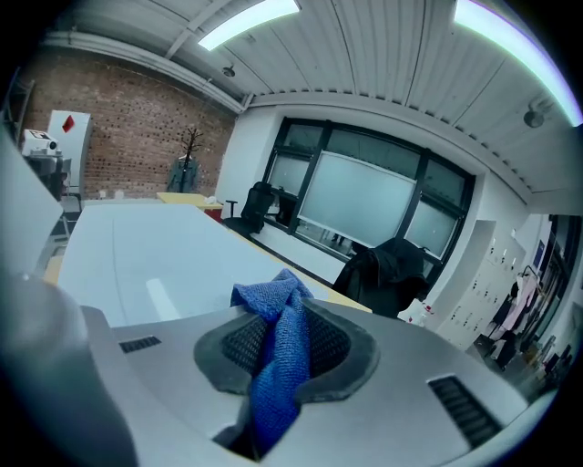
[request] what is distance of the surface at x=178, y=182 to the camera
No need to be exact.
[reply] 2.1m
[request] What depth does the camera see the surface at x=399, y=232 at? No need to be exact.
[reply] 1.8m
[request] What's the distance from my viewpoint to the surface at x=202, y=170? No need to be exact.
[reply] 2.6m
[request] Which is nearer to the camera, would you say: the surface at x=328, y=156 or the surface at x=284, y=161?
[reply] the surface at x=328, y=156
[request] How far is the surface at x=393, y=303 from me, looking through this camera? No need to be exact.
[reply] 0.7m
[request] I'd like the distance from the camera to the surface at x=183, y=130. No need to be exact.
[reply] 1.8m
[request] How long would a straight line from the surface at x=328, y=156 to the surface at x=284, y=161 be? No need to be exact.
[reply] 0.9m
